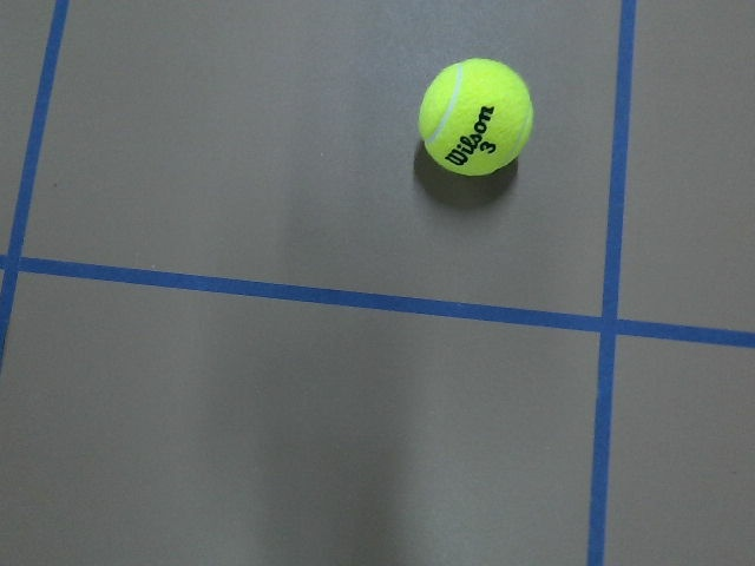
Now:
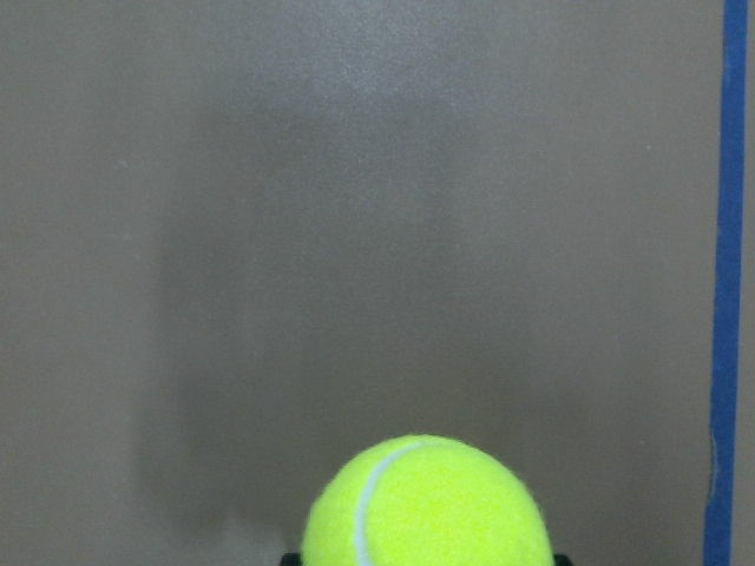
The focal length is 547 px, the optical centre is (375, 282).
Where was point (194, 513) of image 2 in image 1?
out of view
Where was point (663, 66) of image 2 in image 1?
[556, 395]
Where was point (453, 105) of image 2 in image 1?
[428, 426]
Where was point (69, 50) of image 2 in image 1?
[223, 406]
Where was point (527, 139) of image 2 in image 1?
[471, 445]
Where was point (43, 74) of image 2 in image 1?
[211, 421]
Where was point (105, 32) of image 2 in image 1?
[240, 395]
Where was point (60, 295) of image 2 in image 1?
[227, 539]
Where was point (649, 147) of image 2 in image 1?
[545, 447]
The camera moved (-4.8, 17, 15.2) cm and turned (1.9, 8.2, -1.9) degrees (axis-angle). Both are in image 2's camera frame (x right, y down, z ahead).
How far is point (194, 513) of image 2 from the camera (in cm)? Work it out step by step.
Same point in image 1: out of view, so can't triangulate
Depth ~ 17.4 cm
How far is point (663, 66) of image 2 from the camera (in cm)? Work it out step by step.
Same point in image 1: (556, 395)
Lens distortion: small
Corrected for the turn = (556, 395) rotated by (-1.9, -8.2, 1.9) degrees = (470, 414)
Parallax in y = 414 - 66 = 348 px
Pixels from centre = 414 - 282 = 132 px
Depth = (focal length * move down - pixels from centre * move ahead) / parallax = (547 * 17 - 132 * 15.2) / 348 = (9299 - 2006.4) / 348 = 7292.6 / 348 = 21.0 cm
